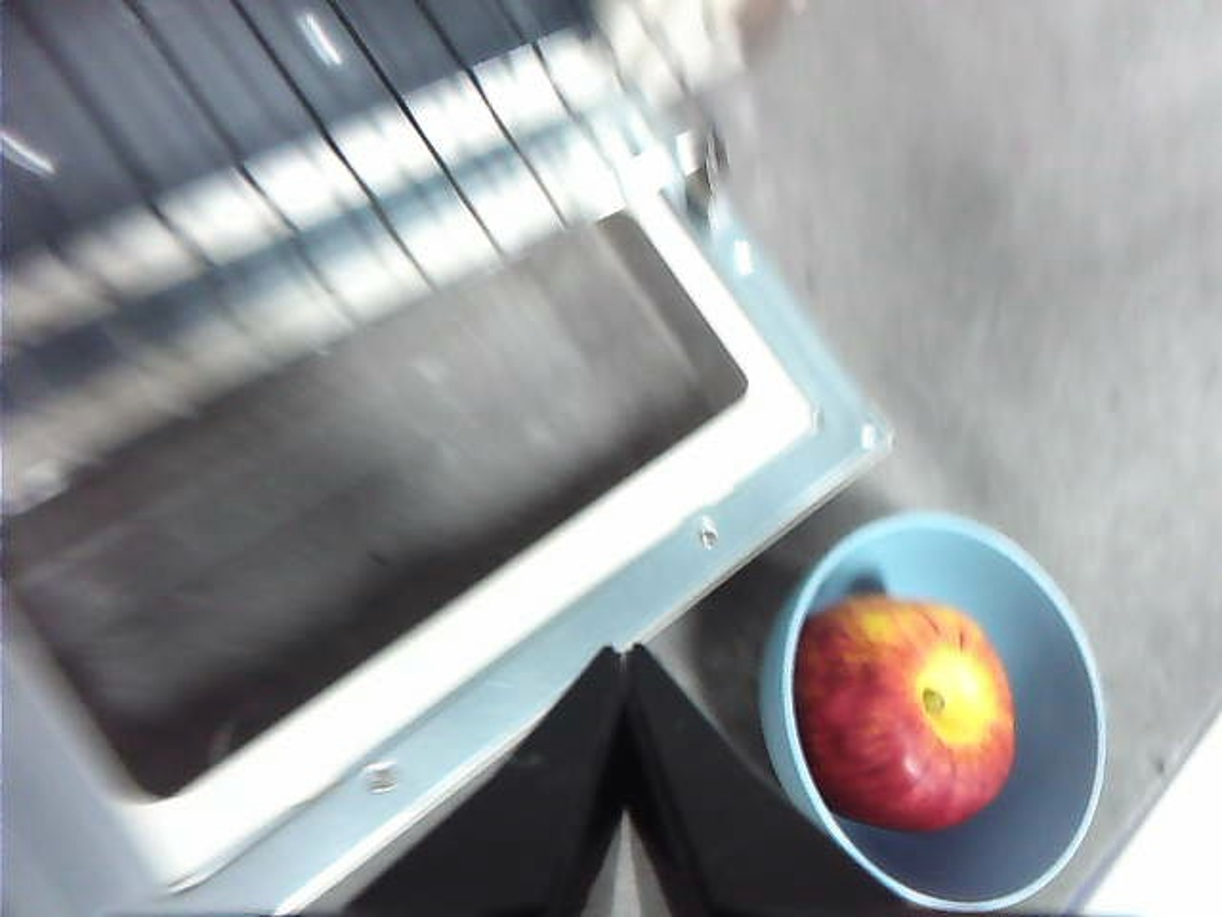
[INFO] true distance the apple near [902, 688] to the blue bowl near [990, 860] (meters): 0.074
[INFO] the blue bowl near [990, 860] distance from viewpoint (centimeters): 28.5
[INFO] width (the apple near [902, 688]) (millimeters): 69
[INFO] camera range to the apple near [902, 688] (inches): 10.3
